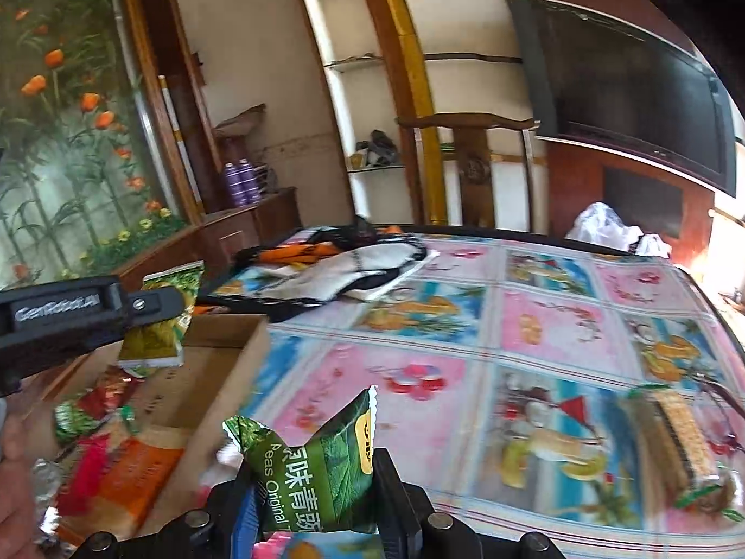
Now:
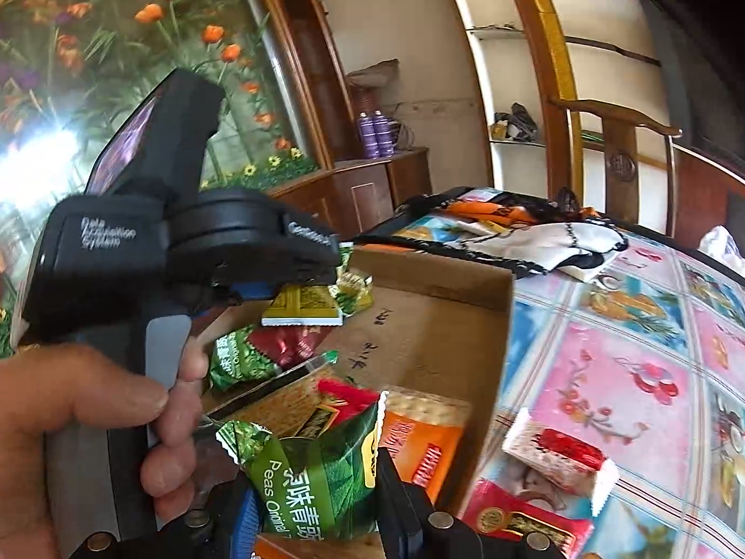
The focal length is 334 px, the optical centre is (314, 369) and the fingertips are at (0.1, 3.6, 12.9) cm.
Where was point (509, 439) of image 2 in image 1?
[225, 455]
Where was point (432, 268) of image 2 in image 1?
[206, 325]
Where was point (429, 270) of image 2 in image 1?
[205, 327]
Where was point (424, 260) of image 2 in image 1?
[201, 320]
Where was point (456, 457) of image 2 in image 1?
[166, 476]
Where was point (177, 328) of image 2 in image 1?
out of view
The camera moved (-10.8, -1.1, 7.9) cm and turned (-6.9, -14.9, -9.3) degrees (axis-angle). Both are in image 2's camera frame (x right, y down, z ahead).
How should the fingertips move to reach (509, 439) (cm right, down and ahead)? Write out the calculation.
In image 1: (225, 455)
Lens distortion: too large to triangulate
Depth ≈ 14.9 cm
Right of the camera ≈ 10.1 cm
Down from the camera ≈ 3.6 cm
From the fingertips = (right, down, depth) − fingertips = (10.1, 3.6, 14.9) − (0.1, 3.6, 12.9) = (10.0, 0.0, 2.0) cm
Would closing now pinch that exact spot? no
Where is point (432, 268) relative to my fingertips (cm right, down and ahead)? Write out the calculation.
In image 1: (206, 325)
Lens distortion: too large to triangulate
Depth ≈ 25.5 cm
Right of the camera ≈ 9.8 cm
Down from the camera ≈ -8.3 cm
From the fingertips = (right, down, depth) − fingertips = (9.8, -8.3, 25.5) − (0.1, 3.6, 12.9) = (9.7, -11.9, 12.6) cm
Would closing now pinch that exact spot? no
